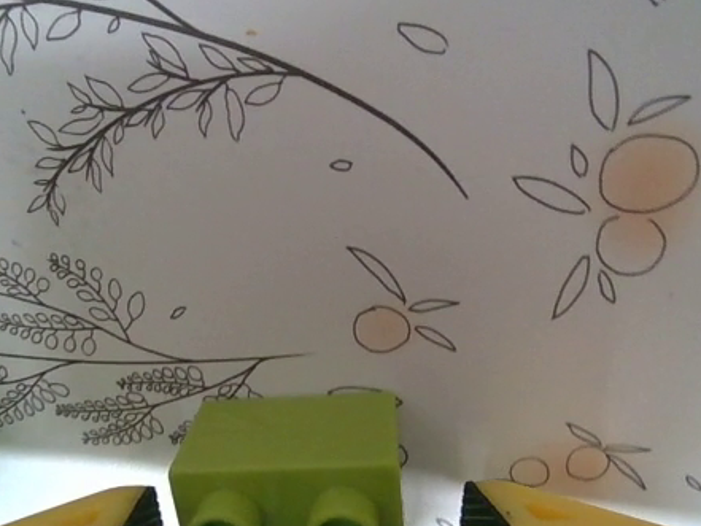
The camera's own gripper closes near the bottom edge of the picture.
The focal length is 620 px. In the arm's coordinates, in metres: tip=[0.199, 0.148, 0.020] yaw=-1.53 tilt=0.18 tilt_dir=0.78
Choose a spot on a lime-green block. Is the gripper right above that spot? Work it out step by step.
Lime-green block: at (285, 483)
Going straight down, the gripper lands at: (312, 512)
Offset right in the picture ≈ -0.003 m
Offset up in the picture ≈ 0.010 m
Picture right, in the arm's axes = (cos(yaw), sin(yaw)) = (cos(-1.53), sin(-1.53)) = (0.041, -0.999)
Picture up, in the arm's axes = (-sin(yaw), cos(yaw)) = (0.999, 0.041)
Move = offset right * picture right + offset up * picture up = -0.003 * (0.041, -0.999) + 0.010 * (0.999, 0.041) = (0.010, 0.003) m
New position = tip + move = (0.199, 0.148) + (0.010, 0.003) = (0.209, 0.151) m
Distance to move = sqrt(0.010^2 + 0.003^2) = 0.010 m
Lined up (within 0.02 m)? 0.010 < 0.02, so yes
